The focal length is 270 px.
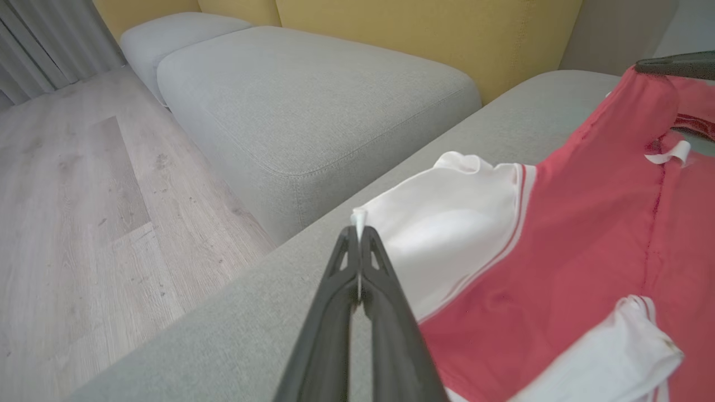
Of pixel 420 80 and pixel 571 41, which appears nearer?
pixel 420 80

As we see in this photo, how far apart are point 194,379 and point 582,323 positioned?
0.985ft

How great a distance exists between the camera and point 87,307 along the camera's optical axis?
2.282 ft

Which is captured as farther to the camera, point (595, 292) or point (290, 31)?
point (290, 31)

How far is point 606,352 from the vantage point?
6.63 inches

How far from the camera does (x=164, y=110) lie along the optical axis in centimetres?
153.4

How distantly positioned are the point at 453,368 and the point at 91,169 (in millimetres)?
1642

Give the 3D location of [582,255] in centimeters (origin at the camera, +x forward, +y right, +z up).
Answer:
(22.9, 19.4, -3.7)

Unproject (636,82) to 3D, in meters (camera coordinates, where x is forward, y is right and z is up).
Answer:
(0.286, 0.311, 0.146)

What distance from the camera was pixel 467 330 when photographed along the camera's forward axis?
0.201m

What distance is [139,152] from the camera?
1.230 metres

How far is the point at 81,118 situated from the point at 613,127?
2.486m

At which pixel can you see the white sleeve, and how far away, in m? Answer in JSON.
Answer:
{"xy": [447, 223], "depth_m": 0.132}

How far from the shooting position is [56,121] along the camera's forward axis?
166.4 centimetres

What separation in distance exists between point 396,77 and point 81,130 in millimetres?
1905

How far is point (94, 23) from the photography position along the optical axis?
215.7cm

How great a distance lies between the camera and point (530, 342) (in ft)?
0.628
